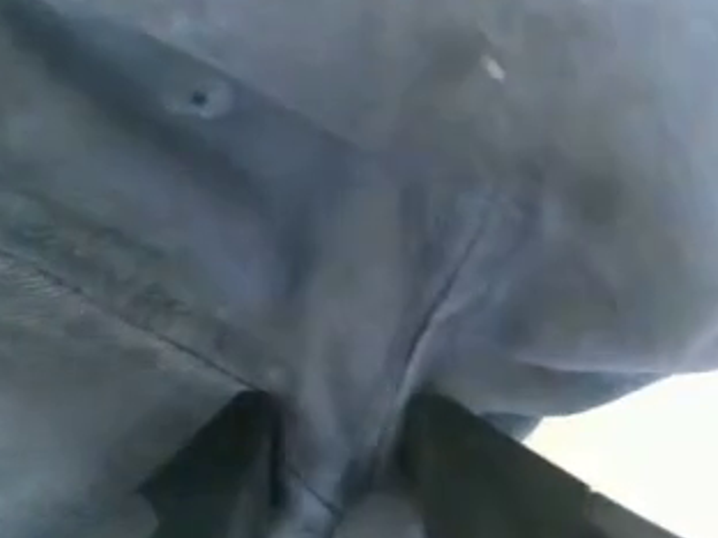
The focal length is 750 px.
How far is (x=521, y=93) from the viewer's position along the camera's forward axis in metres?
0.095

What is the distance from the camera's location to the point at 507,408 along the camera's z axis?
0.108 metres

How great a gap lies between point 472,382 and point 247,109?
4.8 centimetres

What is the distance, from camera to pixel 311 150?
0.095 meters

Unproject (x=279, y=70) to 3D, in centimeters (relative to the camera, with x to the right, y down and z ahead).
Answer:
(-1.0, -2.4, 9.2)

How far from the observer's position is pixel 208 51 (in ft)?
0.294

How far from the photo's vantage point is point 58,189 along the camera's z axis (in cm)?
8.7

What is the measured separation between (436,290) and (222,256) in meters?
0.028

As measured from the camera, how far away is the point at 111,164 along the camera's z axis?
8.9 cm

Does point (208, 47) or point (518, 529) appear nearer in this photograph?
point (518, 529)

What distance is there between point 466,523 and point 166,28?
6.6 cm

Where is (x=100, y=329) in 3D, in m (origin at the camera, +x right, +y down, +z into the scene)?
(-0.032, 0.008, 0.089)

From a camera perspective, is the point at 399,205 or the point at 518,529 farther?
the point at 399,205

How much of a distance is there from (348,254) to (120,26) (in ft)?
0.128

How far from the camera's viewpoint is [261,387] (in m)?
0.095

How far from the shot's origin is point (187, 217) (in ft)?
0.303

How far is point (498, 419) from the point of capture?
0.110 metres

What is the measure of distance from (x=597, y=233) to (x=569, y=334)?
0.047 feet

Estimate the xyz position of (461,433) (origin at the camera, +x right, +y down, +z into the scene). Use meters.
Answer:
(0.012, 0.020, 0.089)

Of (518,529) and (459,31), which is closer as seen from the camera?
(518,529)

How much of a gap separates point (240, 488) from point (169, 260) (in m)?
0.032
